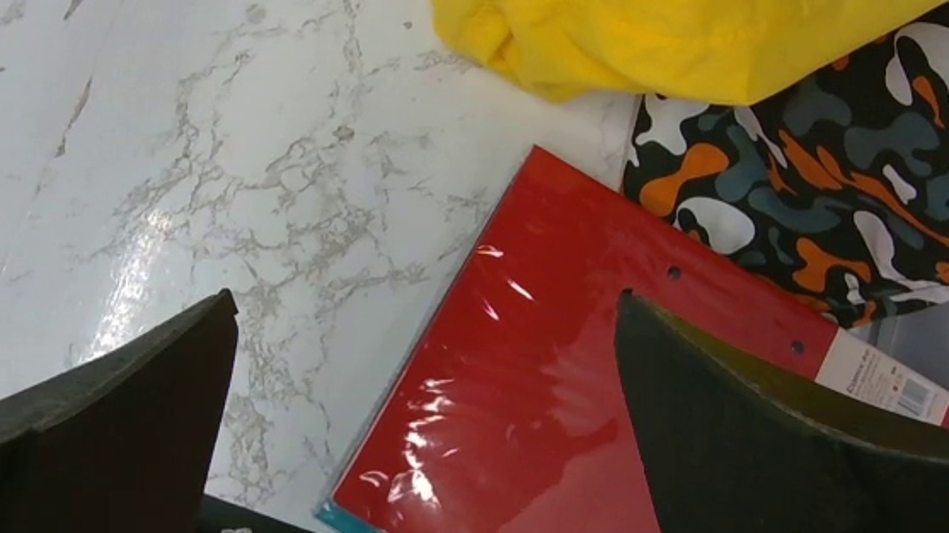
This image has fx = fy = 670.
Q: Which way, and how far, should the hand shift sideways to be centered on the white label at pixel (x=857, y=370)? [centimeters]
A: right 25.8
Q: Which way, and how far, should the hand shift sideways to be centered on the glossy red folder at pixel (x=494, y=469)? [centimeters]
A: right 3.7
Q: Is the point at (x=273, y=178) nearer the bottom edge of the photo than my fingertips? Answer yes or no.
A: no
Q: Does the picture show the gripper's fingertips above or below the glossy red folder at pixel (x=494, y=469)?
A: above
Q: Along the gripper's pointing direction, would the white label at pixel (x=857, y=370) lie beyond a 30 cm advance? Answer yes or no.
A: no
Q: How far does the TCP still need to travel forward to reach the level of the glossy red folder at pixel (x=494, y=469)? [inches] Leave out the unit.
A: 2.1
